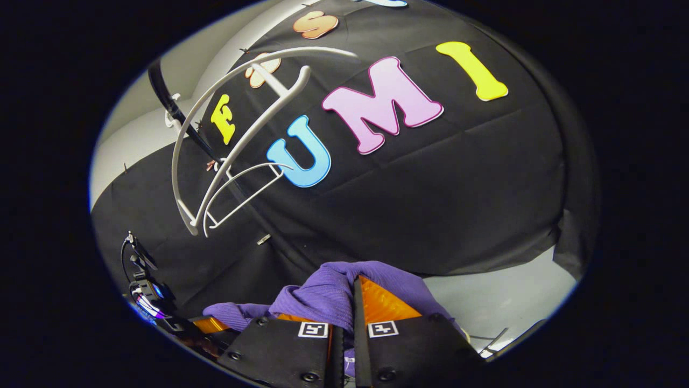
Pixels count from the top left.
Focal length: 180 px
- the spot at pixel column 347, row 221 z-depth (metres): 0.75
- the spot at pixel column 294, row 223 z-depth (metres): 0.90
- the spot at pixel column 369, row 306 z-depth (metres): 0.09
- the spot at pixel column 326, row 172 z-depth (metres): 0.67
